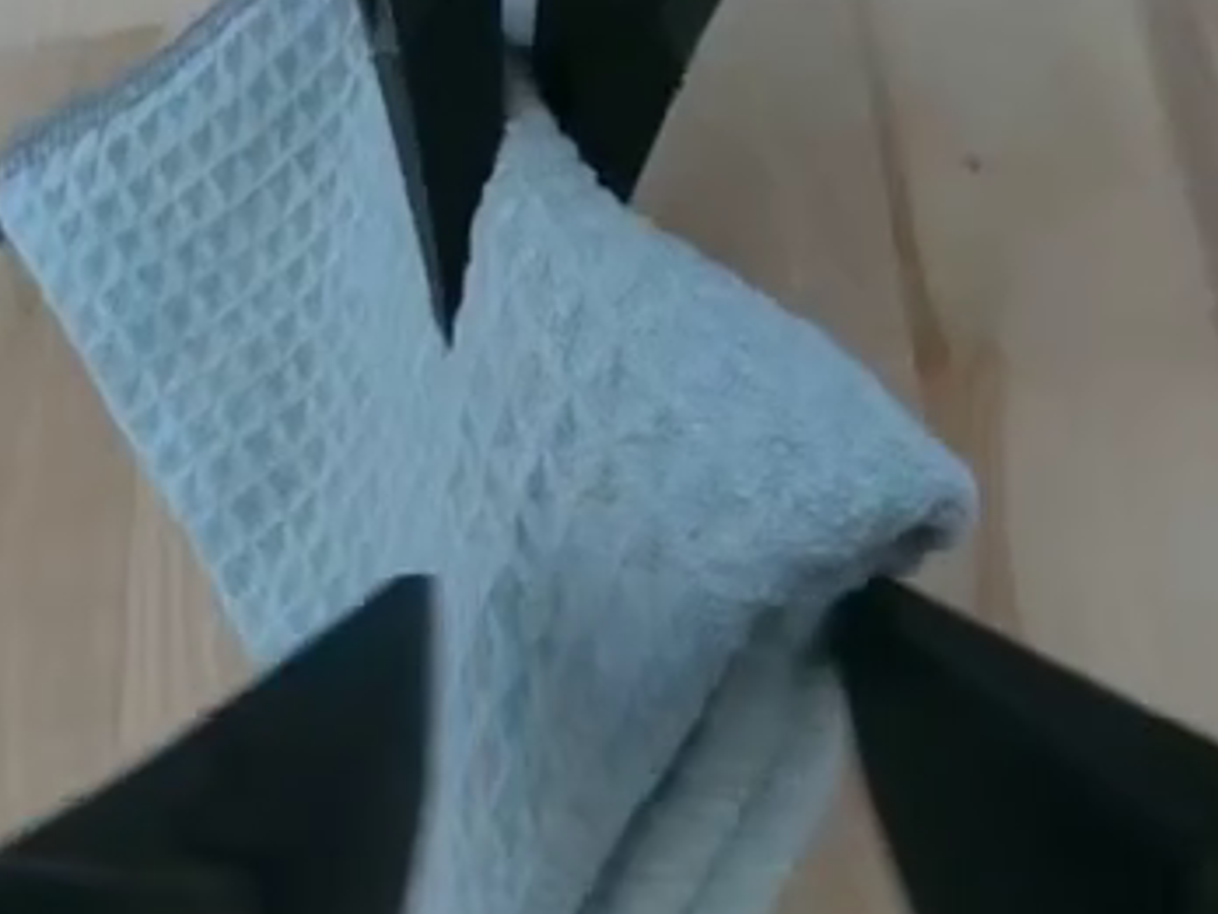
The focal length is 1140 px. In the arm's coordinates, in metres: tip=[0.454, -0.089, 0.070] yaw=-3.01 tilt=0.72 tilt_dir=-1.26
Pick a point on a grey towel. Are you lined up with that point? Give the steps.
Grey towel: at (533, 460)
Going straight down, the gripper lands at: (646, 633)
Error right in the picture ≈ -0.012 m
Error up in the picture ≈ 0.019 m
Picture right, in the arm's axes = (cos(yaw), sin(yaw)) = (cos(-3.01), sin(-3.01)) = (-0.991, -0.131)
Picture up, in the arm's axes = (-sin(yaw), cos(yaw)) = (0.131, -0.991)
Move = error right × picture right + error up × picture up = -0.012 × (-0.991, -0.131) + 0.019 × (0.131, -0.991) = (0.014, -0.017) m
Goal = tip + move = (0.454, -0.089) + (0.014, -0.017) = (0.468, -0.106) m
Distance to move = √(0.014² + (-0.017)²) = 0.022 m
Lined up (within 0.02 m)? 0.022 ≥ 0.02, so no
